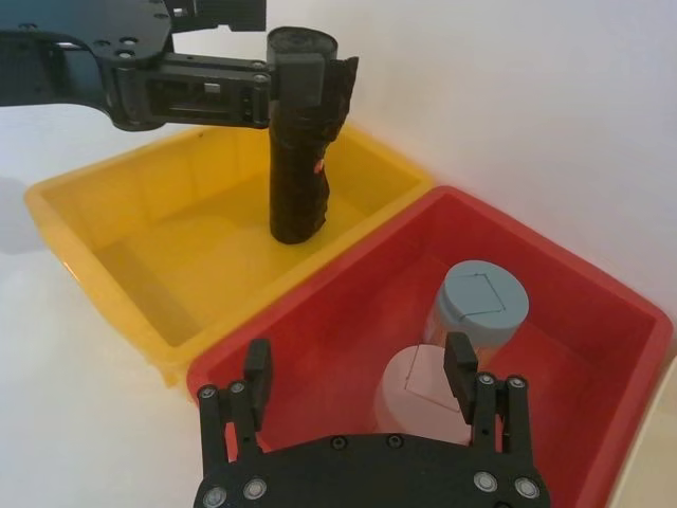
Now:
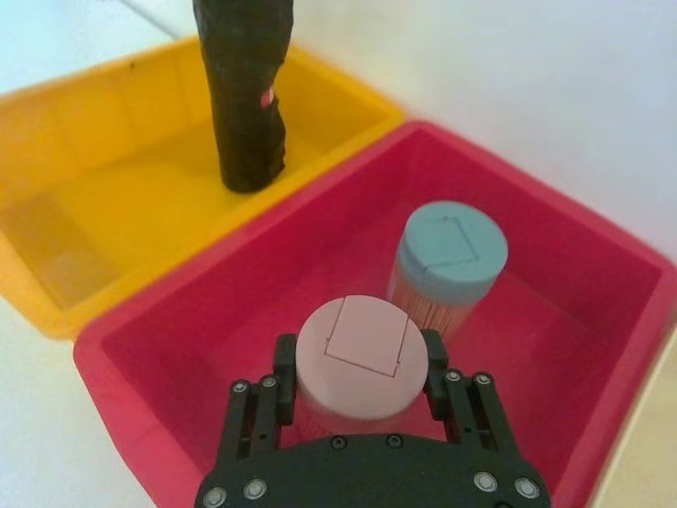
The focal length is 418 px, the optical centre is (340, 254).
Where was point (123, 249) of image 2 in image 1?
[188, 292]
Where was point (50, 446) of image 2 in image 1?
[139, 464]
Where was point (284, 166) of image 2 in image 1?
[325, 221]
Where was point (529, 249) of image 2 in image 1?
[542, 298]
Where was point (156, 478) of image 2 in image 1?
hidden
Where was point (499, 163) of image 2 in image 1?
[515, 224]
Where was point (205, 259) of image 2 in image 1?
[281, 307]
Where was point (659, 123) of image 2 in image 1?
[648, 198]
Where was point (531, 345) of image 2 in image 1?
[546, 382]
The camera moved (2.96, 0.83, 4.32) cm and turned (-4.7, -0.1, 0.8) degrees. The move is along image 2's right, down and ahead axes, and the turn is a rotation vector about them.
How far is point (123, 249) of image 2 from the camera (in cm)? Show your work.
Same point in image 1: (188, 292)
Lens distortion: small
With the camera's turn undone = (188, 292) rotated by (4.7, 0.1, -0.8) degrees = (190, 260)
Parallax in x = 190 - 123 = 67 px
Pixels from centre = 190 - 340 = -150 px
Depth = (focal length × move right - pixels from centre × move ahead) / parallax = (418 × 2.96 - (-150) × 4.32) / 67 = (1237.28 - (-648)) / 67 = 1885.28 / 67 = 28.1 cm
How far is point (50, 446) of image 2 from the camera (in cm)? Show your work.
Same point in image 1: (139, 464)
Lens distortion: small
With the camera's turn undone = (139, 464) rotated by (4.7, 0.1, -0.8) degrees = (150, 425)
Parallax in x = 150 - 50 = 100 px
Pixels from centre = 150 - 340 = -190 px
Depth = (focal length × move right - pixels from centre × move ahead) / parallax = (418 × 2.96 - (-190) × 4.32) / 100 = (1237.28 - (-820.8)) / 100 = 2058.08 / 100 = 20.6 cm
